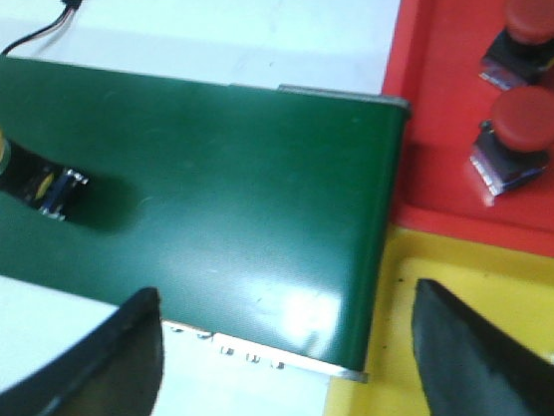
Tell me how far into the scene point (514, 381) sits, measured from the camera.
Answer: approx. 2.9 in
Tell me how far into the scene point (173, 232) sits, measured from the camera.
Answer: approx. 11.2 in
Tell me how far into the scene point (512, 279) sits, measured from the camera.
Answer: approx. 11.9 in
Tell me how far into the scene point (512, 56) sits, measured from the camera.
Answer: approx. 11.9 in
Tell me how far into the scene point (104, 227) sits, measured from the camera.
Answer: approx. 11.6 in
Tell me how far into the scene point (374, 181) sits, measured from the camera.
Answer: approx. 10.6 in
